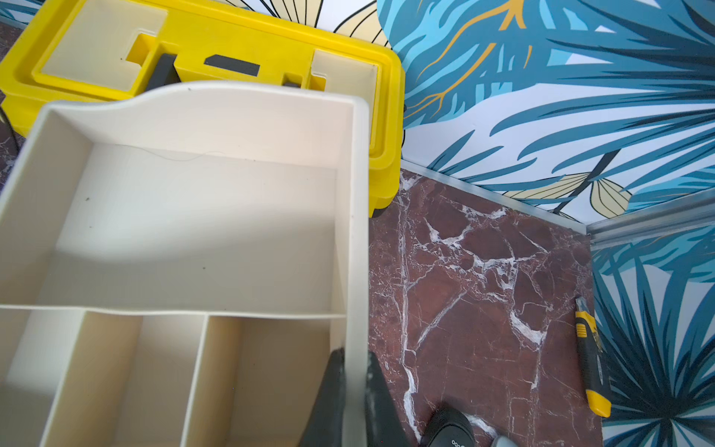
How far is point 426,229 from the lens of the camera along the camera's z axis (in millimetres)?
427

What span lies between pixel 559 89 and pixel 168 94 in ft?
1.29

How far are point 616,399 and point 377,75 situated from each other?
0.62 m

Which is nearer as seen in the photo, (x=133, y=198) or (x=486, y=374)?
(x=133, y=198)

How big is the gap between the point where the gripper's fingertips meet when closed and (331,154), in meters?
0.10

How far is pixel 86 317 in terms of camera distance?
106mm

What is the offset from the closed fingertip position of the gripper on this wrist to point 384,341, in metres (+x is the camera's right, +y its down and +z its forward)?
(0.047, 0.113, 0.268)

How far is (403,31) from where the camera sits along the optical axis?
289 mm

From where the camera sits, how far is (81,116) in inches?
5.29

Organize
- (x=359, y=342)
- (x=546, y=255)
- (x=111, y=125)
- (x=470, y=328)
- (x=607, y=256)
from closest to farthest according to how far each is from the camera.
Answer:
(x=359, y=342), (x=111, y=125), (x=470, y=328), (x=546, y=255), (x=607, y=256)

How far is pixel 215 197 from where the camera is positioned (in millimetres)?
150

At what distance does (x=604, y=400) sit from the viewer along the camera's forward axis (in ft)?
1.22

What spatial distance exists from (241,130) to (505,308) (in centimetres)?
45.2

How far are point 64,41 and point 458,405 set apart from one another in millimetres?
579

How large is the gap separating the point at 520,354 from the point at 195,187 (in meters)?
0.48

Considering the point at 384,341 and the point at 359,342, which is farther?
the point at 384,341

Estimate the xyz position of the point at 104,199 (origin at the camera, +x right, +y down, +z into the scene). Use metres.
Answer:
(-0.140, -0.011, 0.143)

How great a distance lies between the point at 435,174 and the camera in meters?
0.47

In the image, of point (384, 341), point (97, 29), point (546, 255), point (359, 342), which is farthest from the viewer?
point (546, 255)

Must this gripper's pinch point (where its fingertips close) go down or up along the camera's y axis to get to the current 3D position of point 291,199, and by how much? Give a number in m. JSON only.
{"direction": "up", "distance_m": 0.062}

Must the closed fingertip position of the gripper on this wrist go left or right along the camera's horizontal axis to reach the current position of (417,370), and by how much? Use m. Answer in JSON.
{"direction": "right", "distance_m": 0.094}

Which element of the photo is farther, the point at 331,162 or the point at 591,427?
the point at 591,427

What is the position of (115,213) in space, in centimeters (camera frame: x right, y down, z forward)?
(-13.3, -0.3, 14.1)

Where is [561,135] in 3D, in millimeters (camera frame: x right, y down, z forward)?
(297, -111, 355)

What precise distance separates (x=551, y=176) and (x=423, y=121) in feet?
0.79

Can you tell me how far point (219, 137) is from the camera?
0.475 feet

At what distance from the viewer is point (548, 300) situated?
0.43 meters
